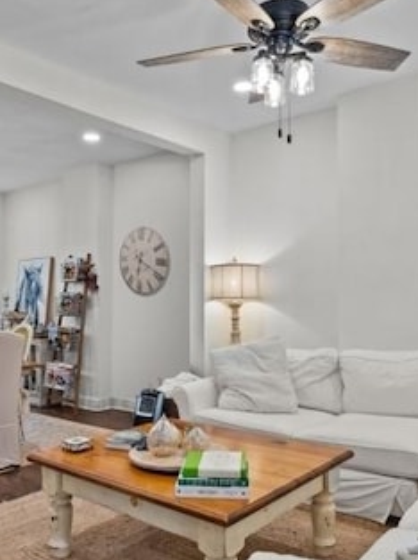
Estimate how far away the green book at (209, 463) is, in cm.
203.9
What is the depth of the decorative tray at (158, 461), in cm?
222.5
